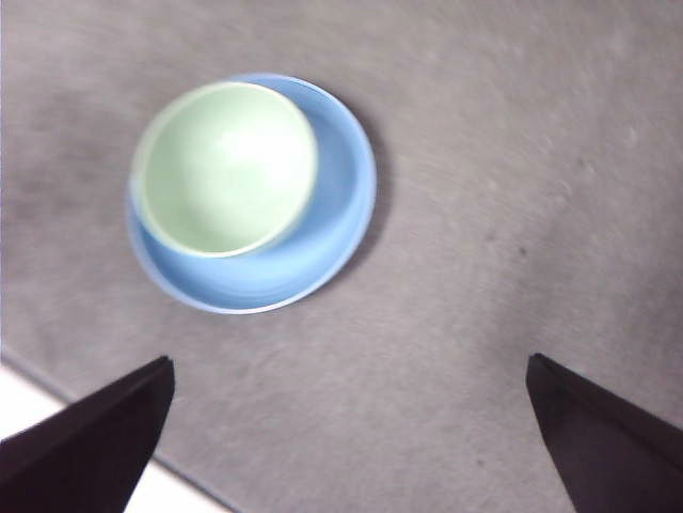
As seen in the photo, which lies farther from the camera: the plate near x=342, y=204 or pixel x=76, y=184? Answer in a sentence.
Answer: It would be pixel x=76, y=184.
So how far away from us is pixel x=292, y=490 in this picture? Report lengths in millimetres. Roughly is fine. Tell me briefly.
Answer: About 331 mm from the camera.
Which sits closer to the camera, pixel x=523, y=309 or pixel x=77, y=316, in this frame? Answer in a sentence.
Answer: Pretty sure it's pixel x=523, y=309.
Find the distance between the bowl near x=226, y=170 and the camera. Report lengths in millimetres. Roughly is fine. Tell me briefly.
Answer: Maybe 395 mm.
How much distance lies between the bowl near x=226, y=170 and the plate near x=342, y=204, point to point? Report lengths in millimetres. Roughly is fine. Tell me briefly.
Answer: About 101 mm.
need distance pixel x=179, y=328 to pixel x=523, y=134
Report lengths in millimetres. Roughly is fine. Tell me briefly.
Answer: Best guess: 308 mm.
